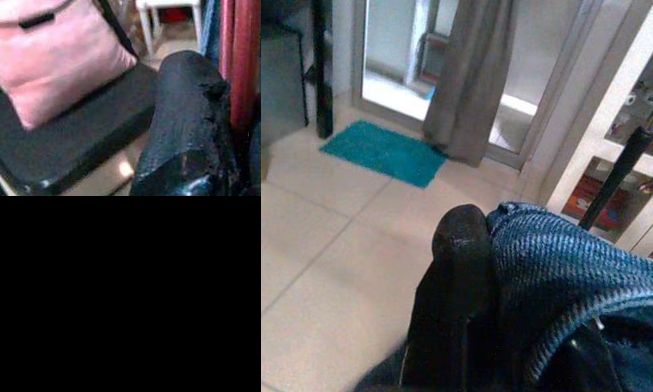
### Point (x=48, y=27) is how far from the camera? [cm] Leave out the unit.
85.5

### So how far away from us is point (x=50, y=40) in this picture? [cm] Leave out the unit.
85.9

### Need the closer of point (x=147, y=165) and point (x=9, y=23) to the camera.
point (x=147, y=165)

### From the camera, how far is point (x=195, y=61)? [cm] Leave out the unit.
8.7

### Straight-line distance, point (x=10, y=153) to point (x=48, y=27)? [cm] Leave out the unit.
26.2

